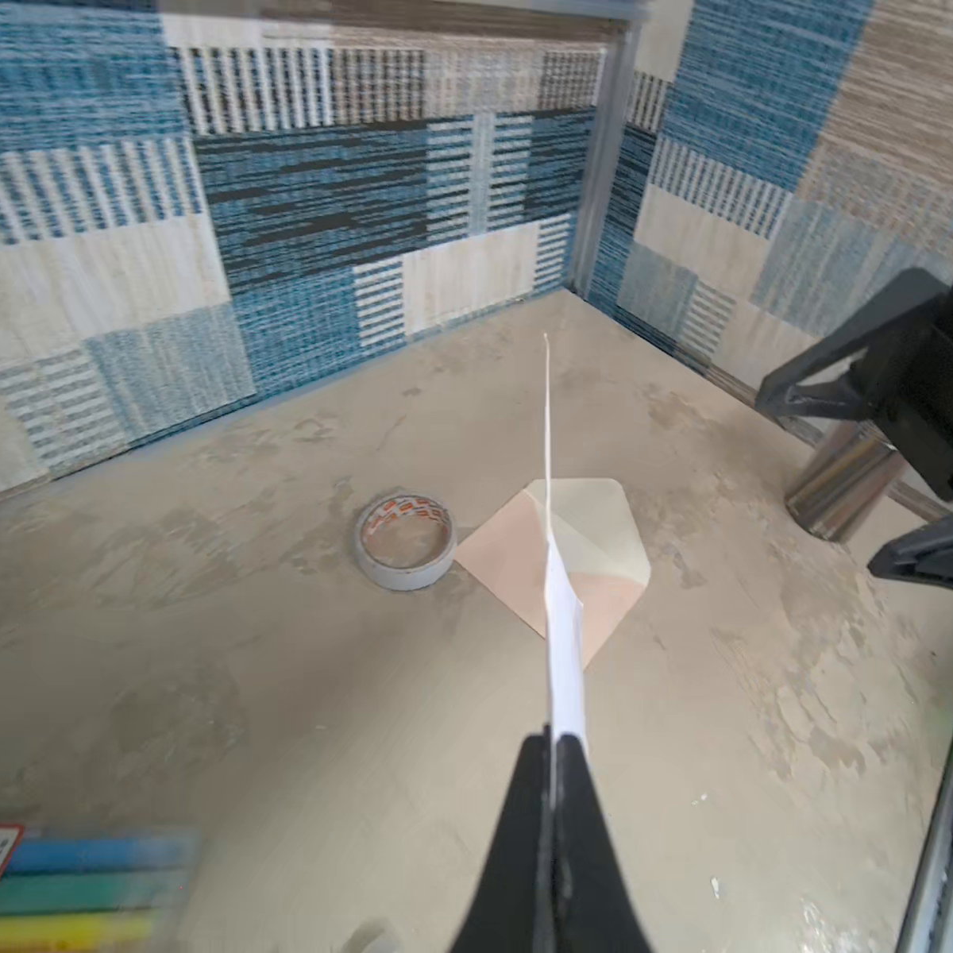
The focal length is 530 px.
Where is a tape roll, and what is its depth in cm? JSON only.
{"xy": [405, 530], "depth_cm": 52.1}
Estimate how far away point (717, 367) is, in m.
0.858
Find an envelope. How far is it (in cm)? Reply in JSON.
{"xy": [500, 553], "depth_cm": 52.2}
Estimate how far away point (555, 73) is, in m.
0.709
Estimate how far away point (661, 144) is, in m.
0.776
